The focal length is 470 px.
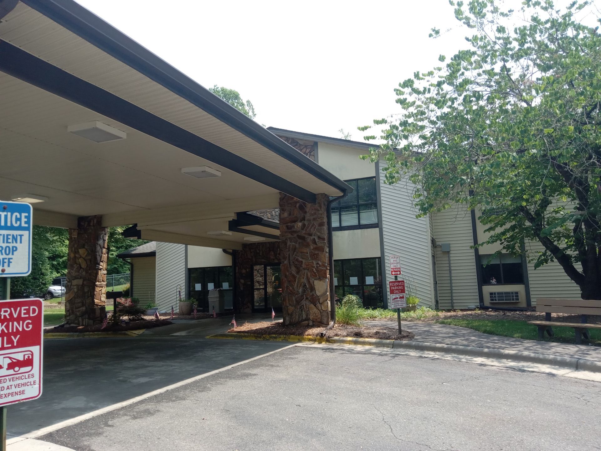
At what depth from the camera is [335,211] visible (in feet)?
65.2

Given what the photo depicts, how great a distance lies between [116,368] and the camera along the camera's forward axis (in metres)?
8.49

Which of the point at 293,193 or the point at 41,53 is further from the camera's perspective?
the point at 293,193

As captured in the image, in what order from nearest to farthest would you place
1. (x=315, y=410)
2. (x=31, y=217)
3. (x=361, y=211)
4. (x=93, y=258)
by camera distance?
1. (x=31, y=217)
2. (x=315, y=410)
3. (x=93, y=258)
4. (x=361, y=211)

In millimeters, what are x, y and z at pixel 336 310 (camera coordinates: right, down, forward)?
(1015, 2374, 13047)

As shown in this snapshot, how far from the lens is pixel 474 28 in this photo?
42.4ft

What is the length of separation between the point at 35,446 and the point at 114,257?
44.4m

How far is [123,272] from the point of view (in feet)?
153

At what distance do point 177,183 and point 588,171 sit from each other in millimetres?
10401

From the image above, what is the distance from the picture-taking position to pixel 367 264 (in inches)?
752

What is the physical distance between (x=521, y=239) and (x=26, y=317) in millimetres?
15765

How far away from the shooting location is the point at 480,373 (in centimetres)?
746

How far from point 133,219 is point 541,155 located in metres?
12.3

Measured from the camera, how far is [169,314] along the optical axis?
2178 centimetres

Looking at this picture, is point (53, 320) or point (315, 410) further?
point (53, 320)

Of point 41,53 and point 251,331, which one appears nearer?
point 41,53

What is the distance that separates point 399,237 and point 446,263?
308 centimetres

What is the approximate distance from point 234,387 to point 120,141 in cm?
459

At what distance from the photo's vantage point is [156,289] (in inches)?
939

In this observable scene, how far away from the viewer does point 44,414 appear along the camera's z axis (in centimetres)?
566

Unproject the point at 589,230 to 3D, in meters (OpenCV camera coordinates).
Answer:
(8.07, 0.15, 13.07)

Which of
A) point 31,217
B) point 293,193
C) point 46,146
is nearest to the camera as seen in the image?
point 31,217

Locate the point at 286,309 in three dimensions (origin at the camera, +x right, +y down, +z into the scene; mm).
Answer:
(-371, 2228, 12477)
